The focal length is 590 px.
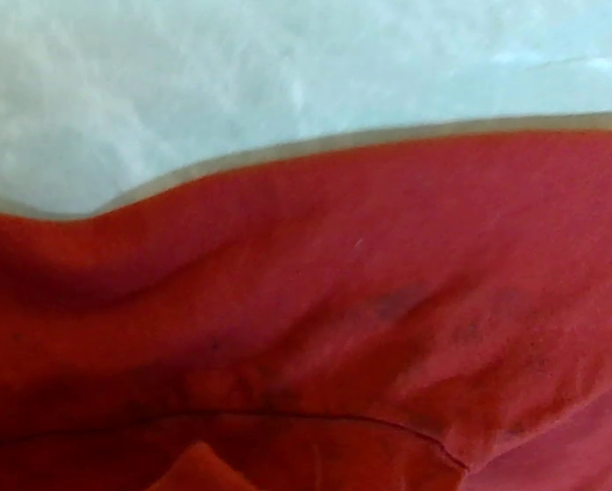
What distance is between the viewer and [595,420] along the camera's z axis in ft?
0.64

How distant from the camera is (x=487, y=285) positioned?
0.18 m

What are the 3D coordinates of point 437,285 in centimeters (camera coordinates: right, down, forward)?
(4.0, 1.2, 17.5)

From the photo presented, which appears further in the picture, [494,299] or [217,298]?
[494,299]

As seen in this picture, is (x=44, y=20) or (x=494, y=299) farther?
(x=494, y=299)

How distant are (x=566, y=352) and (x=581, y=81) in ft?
0.38

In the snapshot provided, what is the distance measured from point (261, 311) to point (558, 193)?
11.7cm

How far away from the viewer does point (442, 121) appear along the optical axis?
0.624 feet

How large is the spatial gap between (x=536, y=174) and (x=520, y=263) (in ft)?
0.11

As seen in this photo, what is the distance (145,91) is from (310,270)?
0.07 m

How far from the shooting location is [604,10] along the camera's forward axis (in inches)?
9.32

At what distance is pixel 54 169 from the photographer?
145mm

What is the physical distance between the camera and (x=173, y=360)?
140 millimetres

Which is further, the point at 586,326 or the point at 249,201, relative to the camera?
the point at 586,326

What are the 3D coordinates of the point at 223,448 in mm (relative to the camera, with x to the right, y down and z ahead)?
(-20, 50, 139)

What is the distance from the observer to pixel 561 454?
18.7cm

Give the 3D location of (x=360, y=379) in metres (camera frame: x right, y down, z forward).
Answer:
(0.015, 0.036, 0.159)

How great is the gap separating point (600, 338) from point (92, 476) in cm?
17.6

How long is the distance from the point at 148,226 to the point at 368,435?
8.1cm

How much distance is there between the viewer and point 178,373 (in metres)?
0.14

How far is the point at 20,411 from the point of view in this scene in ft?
0.41
